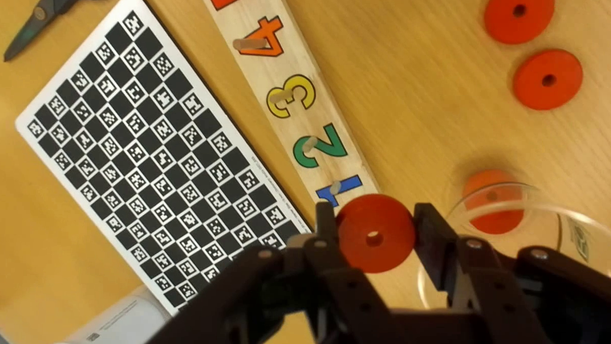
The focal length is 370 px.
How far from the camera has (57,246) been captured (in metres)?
0.453

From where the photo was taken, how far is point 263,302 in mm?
113

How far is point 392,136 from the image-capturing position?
0.281 meters

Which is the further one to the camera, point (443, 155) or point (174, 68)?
point (174, 68)

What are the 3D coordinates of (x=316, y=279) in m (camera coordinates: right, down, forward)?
(0.003, 0.031, 0.106)

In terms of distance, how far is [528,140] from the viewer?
0.826 ft

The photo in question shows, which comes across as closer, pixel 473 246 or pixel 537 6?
pixel 473 246

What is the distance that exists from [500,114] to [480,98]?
17mm

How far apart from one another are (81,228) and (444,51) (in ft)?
1.380

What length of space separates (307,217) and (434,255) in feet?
0.641

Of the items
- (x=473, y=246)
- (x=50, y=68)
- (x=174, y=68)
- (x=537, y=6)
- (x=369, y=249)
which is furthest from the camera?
(x=50, y=68)

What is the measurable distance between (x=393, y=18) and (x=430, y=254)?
0.172m

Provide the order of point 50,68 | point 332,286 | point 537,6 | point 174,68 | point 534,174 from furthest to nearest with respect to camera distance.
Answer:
point 50,68 > point 174,68 > point 534,174 > point 537,6 > point 332,286

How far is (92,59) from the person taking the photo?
326 mm

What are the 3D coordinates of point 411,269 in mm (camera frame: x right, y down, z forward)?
(90, 84, 317)

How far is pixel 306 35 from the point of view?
0.900ft

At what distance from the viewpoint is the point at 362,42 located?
0.864ft

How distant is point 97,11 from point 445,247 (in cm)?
32.7

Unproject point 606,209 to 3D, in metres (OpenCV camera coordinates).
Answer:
(0.205, 0.025, 0.252)

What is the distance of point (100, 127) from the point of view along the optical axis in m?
0.348

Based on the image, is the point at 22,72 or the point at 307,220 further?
the point at 22,72

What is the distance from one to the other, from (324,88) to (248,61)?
0.063 m

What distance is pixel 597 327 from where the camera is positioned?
98 mm
